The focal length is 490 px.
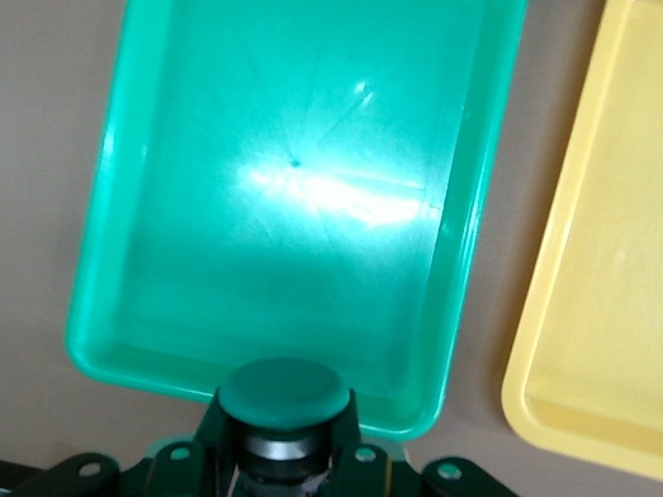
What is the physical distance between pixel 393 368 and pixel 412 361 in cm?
1.4

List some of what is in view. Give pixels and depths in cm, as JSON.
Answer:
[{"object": "green tray", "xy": [293, 86], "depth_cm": 33.5}, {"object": "green-capped button", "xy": [285, 393], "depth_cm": 14.3}]

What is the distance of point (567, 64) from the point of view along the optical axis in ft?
1.099

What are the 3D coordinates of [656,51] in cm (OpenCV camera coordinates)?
(22.1, -13.5, 33.4)

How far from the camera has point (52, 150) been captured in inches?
13.21

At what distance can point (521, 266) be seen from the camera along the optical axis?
13.45 inches

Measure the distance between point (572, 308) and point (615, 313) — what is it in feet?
0.100

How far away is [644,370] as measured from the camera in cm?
34.6

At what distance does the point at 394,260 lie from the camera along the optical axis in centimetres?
34.0

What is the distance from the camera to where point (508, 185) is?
0.339 metres

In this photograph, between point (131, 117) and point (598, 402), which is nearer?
point (131, 117)

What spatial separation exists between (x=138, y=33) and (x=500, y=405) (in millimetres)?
351

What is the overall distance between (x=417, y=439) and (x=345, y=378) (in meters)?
0.067

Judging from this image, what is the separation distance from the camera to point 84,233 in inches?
12.45

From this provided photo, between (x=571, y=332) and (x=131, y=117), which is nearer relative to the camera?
(x=131, y=117)

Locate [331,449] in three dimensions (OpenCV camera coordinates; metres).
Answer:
(0.000, 0.055, 0.135)

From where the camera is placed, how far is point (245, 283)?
34.1 centimetres
